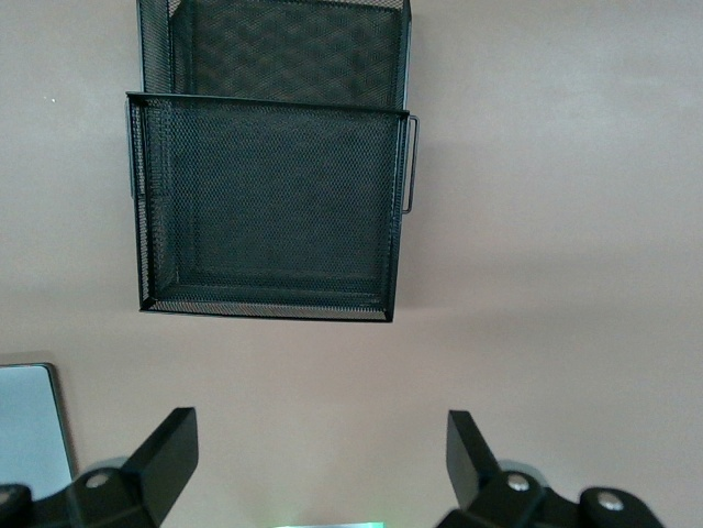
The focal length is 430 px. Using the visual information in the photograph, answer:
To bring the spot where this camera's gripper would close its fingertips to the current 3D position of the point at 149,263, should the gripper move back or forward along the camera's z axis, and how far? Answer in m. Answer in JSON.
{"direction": "forward", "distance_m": 0.253}

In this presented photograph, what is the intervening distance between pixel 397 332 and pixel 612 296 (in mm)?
301

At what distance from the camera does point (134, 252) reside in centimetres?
54.4

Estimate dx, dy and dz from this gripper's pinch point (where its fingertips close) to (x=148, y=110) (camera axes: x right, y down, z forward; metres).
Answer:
(-0.176, -0.200, 0.219)

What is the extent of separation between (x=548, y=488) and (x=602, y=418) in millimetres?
628

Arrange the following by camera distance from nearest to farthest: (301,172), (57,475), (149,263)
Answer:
(149,263) → (301,172) → (57,475)

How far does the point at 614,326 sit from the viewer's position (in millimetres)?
590

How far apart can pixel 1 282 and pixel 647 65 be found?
860mm

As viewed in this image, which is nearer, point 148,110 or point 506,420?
point 148,110

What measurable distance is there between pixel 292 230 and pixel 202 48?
23.5 cm

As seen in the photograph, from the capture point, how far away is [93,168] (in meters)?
0.519

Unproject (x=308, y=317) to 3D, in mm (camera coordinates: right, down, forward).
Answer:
(-45, 50, 413)

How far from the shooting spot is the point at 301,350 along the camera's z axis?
1.910 feet

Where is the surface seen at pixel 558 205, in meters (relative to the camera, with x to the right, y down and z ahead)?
(0.266, -0.079, 0.550)

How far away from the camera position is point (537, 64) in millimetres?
511

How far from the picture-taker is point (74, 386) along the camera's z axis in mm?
583

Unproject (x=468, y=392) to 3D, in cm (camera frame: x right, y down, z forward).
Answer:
(16.3, 18.0, 60.5)

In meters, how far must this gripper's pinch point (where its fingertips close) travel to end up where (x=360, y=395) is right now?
0.454

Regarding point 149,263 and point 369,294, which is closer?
point 149,263

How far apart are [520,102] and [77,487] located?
1.835 feet

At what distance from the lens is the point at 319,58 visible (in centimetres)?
50.0

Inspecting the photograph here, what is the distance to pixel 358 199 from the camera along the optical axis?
1.731 ft

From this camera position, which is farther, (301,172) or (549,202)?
(549,202)

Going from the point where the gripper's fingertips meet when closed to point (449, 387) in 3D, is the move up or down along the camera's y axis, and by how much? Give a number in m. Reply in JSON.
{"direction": "down", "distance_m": 0.113}

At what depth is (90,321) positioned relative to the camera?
0.563 meters

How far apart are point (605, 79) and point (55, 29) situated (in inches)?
25.78

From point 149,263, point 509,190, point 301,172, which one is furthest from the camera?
point 509,190
